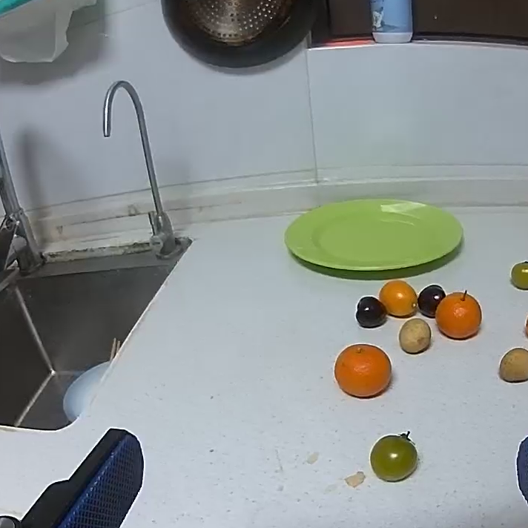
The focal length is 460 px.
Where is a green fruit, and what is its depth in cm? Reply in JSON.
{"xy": [394, 457], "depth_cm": 26.2}
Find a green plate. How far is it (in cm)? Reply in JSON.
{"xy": [362, 233], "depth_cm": 58.5}
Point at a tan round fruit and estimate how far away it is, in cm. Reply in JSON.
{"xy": [415, 334], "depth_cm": 36.8}
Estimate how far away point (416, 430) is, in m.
0.303
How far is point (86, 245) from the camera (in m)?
0.686
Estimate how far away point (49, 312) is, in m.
0.657
